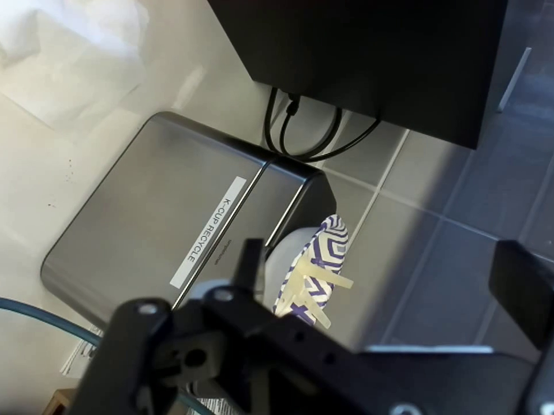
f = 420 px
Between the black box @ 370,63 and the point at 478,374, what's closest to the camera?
the point at 478,374
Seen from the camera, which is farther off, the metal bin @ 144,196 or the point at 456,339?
the point at 456,339
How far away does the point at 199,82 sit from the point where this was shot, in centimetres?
53.4 centimetres
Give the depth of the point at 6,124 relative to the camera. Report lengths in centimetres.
36.7 centimetres
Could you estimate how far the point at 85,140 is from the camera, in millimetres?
435 millimetres
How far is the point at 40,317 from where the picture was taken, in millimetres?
362 millimetres
